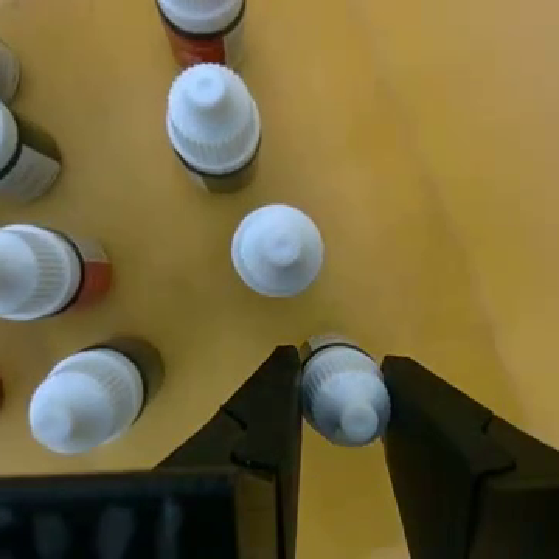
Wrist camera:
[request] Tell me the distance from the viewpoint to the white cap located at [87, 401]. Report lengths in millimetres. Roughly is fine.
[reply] 84
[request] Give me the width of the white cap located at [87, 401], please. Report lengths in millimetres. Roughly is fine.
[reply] 22
